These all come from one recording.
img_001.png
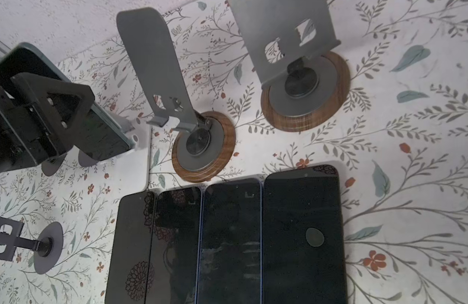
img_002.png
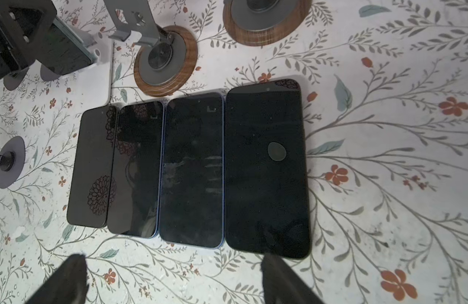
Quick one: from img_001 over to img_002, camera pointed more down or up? down
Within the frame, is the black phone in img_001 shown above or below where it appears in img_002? below
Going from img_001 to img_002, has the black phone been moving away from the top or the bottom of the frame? the bottom
